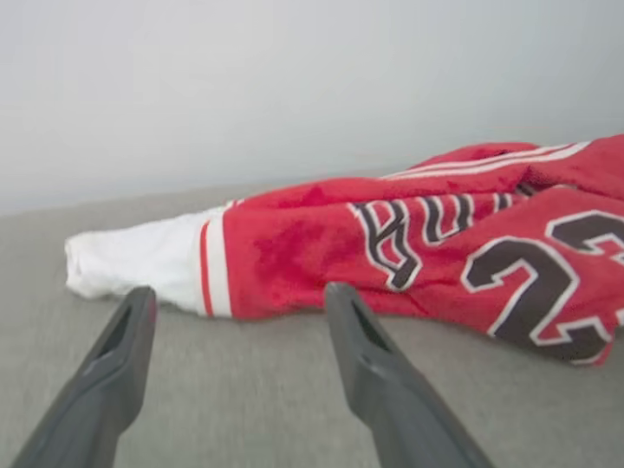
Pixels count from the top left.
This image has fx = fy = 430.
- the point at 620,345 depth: 23.2 centimetres.
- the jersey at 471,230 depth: 23.2 centimetres.
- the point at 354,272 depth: 23.2 centimetres.
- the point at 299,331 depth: 22.5 centimetres.
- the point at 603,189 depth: 25.3 centimetres.
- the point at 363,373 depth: 8.3 centimetres.
